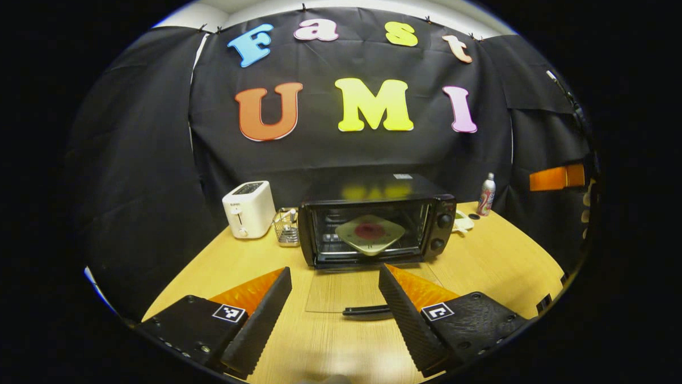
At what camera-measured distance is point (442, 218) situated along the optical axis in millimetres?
319

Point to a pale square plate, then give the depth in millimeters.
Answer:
(372, 241), 385 millimeters

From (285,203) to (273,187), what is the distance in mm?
94

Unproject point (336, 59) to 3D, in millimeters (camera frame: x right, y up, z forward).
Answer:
(-14, 646, 584)

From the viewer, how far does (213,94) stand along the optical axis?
1.811 feet

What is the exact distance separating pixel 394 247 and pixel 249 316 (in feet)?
1.188

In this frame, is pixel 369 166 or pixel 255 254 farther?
pixel 369 166

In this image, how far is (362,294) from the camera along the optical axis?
30.1 cm

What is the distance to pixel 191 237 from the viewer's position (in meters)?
0.569

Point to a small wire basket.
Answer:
(285, 226)

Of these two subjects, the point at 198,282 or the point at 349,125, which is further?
the point at 349,125

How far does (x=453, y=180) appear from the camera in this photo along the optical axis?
2.477 feet

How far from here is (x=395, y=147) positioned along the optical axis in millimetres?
712

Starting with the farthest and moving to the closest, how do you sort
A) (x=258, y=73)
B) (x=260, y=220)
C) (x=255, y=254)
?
(x=258, y=73) > (x=260, y=220) > (x=255, y=254)

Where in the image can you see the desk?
(486, 257)

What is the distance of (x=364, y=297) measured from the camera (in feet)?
0.962

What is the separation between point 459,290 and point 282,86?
0.942 meters

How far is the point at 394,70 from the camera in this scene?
24.20 inches

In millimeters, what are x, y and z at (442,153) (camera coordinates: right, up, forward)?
(462, 198, 718)

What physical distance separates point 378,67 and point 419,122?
34.0cm
